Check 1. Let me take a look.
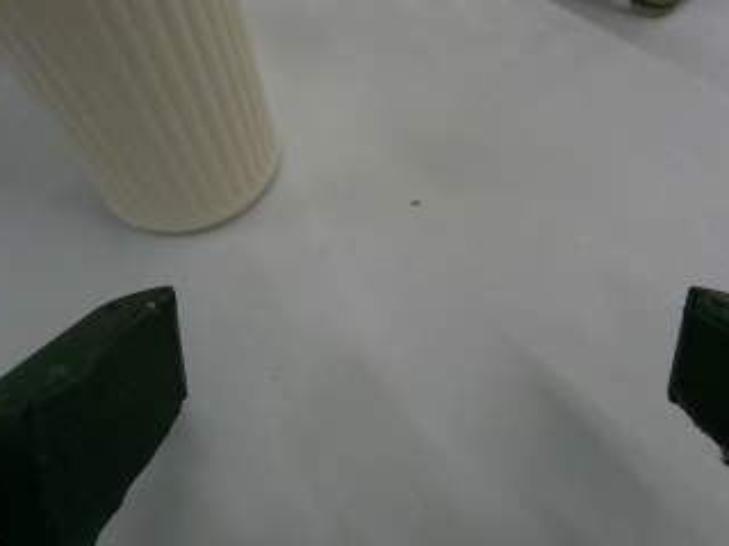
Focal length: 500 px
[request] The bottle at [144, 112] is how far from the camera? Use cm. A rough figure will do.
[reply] 11
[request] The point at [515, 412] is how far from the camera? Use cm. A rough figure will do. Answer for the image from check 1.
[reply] 12
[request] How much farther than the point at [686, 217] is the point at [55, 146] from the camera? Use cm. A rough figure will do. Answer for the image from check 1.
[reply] 2
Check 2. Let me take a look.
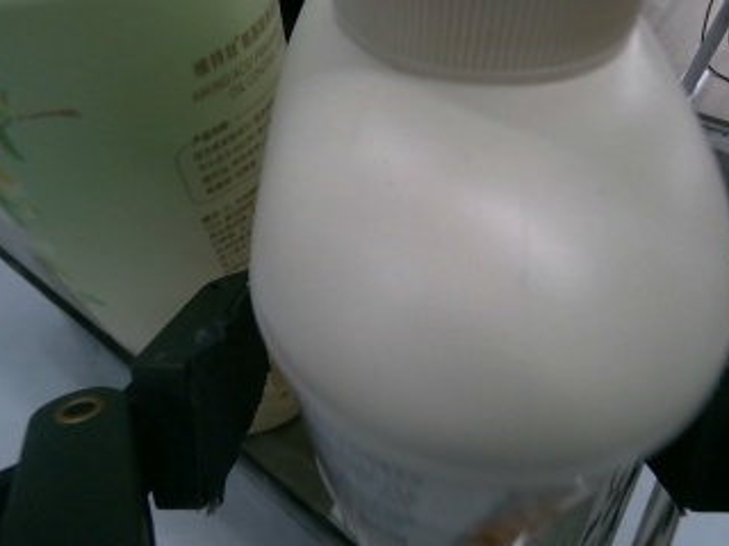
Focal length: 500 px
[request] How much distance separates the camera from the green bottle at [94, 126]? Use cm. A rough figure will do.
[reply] 9
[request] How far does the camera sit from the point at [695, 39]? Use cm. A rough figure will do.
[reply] 148
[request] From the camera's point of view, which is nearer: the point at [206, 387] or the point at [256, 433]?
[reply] point at [206, 387]
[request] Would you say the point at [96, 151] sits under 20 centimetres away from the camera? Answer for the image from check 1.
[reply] yes
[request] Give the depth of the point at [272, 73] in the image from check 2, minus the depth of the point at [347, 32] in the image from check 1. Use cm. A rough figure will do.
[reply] -8
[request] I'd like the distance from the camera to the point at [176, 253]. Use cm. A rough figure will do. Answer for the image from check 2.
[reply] 12
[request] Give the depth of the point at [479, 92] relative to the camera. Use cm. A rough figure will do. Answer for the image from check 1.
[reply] 17
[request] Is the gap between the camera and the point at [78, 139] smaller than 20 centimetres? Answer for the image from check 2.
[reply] yes
